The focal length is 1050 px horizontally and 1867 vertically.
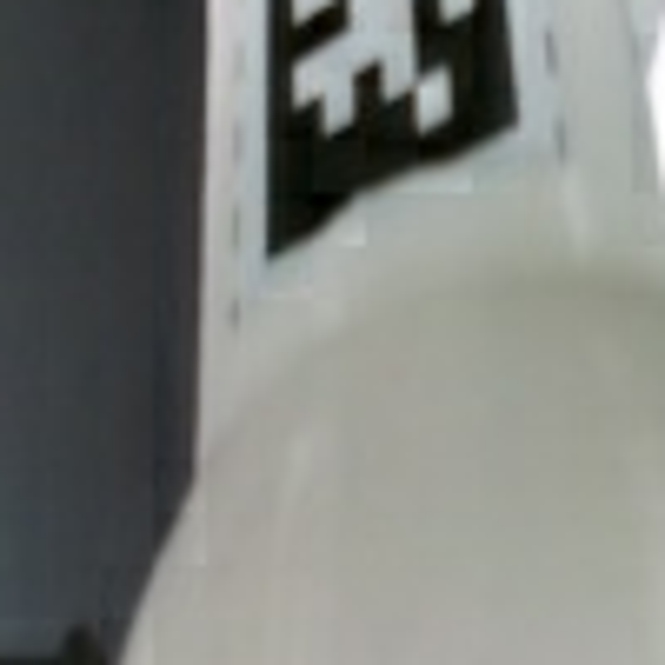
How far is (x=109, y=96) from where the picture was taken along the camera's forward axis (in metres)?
0.19

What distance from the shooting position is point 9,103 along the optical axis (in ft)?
0.63

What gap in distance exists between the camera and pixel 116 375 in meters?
0.20

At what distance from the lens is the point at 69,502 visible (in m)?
0.20

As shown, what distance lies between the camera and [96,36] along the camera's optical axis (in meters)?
0.19

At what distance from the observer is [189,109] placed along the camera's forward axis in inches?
7.55

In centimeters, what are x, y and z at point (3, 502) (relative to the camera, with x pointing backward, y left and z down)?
(-19.9, 5.9, 1.7)

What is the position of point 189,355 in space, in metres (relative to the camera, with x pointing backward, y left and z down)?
(-0.197, 0.026, 0.002)

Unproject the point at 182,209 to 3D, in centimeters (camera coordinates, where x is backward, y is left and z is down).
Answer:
(-19.4, 2.7, -1.3)

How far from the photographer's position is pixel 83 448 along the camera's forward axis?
198 mm

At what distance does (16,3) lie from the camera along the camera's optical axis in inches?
7.47

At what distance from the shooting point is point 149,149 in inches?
7.58
